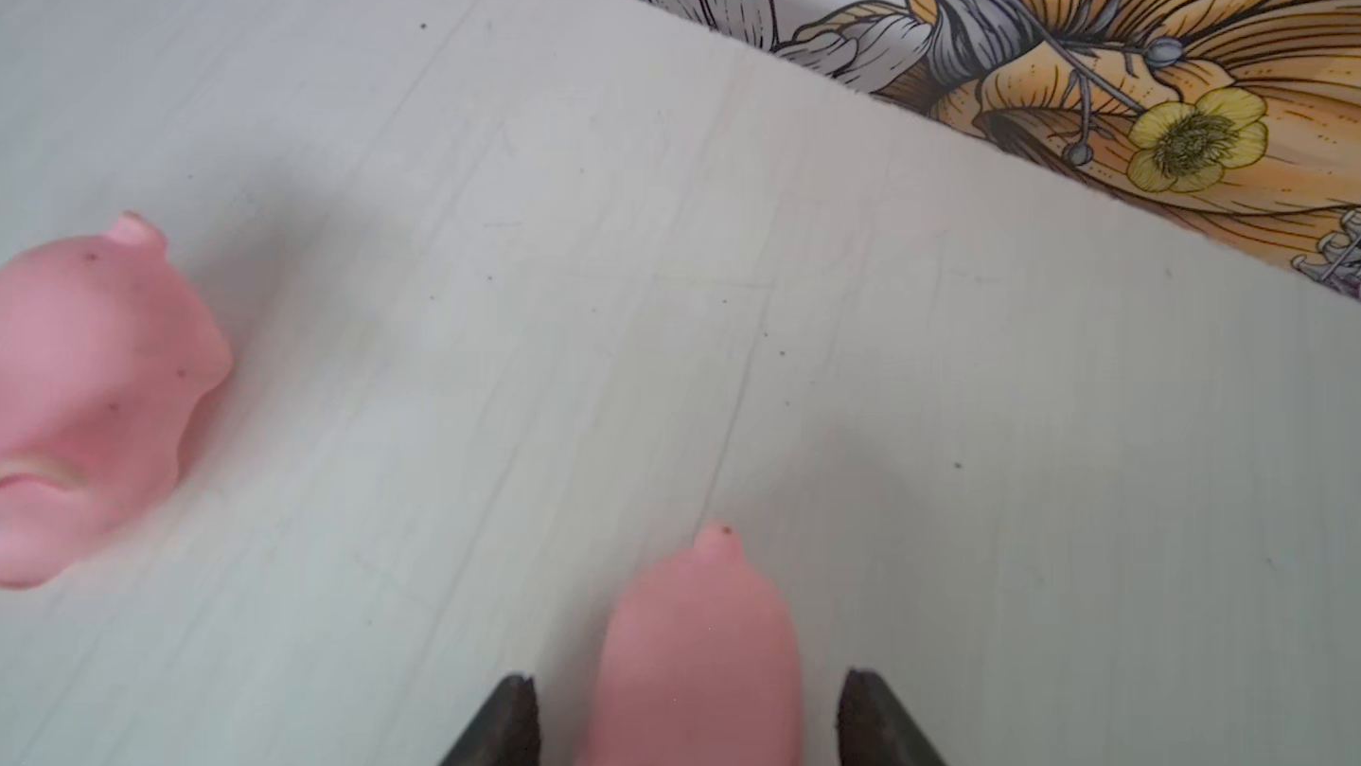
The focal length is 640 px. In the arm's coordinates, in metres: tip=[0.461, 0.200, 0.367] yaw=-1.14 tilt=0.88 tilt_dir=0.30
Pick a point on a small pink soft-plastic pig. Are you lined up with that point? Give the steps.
Small pink soft-plastic pig: pixel (24, 434)
Going straight down, the gripper lands at: (675, 704)
Gap right in the image ≈ -0.086 m
Gap up in the image ≈ 0.032 m
Image right, in the arm's axes = (cos(yaw), sin(yaw)) = (cos(-1.14), sin(-1.14)) = (0.418, -0.909)
Image up, in the arm's axes = (-sin(yaw), cos(yaw)) = (0.909, 0.418)
Move = gap right × image right + gap up × image up = -0.086 × (0.418, -0.909) + 0.032 × (0.909, 0.418) = (-0.007, 0.092) m
New position = tip + move = (0.461, 0.200) + (-0.007, 0.092) = (0.454, 0.292) m
Distance to move = √((-0.007)² + 0.092²) = 0.092 m
Lined up (within 0.02 m)? 0.092 ≥ 0.02, so no
